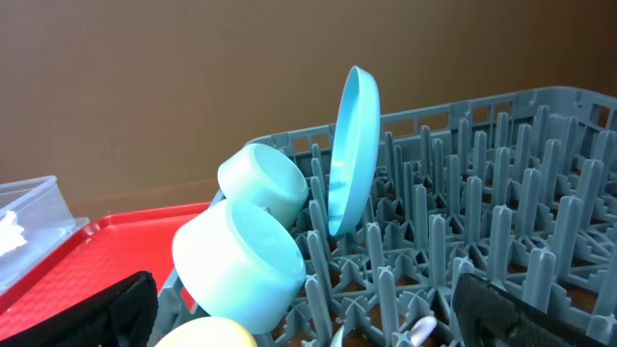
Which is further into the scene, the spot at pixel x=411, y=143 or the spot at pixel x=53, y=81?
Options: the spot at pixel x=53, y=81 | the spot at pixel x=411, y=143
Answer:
the spot at pixel x=53, y=81
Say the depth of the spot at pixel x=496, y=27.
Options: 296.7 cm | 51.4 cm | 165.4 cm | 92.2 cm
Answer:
51.4 cm
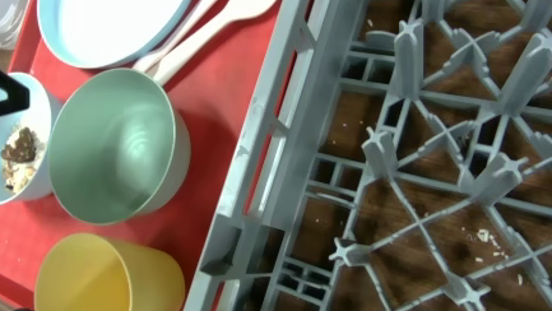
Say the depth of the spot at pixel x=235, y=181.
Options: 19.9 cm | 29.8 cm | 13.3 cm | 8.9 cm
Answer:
19.9 cm
